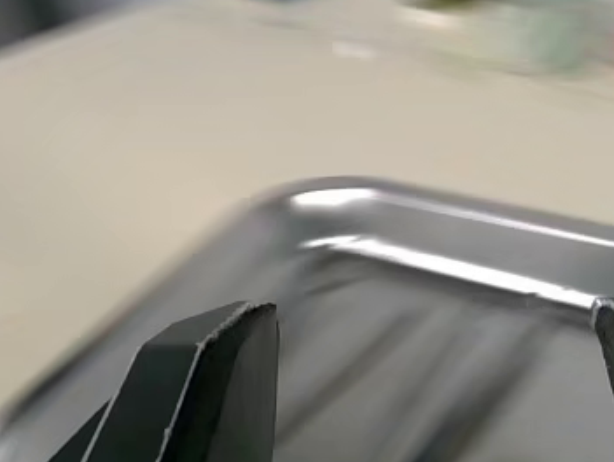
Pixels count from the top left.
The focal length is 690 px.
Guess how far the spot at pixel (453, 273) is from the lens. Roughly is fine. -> That's 289 mm.
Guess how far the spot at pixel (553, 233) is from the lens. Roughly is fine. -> That's 268 mm.
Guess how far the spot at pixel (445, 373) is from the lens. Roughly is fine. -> That's 240 mm.
